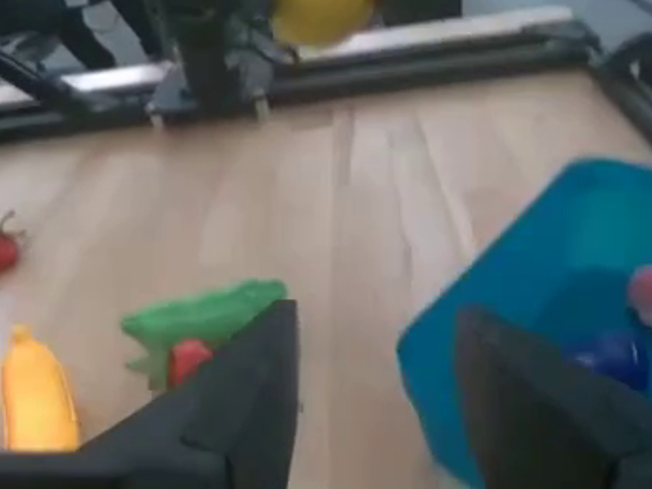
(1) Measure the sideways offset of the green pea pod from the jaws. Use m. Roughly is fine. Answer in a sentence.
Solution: That's 0.07m to the left.
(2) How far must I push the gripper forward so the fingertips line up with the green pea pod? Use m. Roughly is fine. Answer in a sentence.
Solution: The green pea pod is 0.21m ahead.
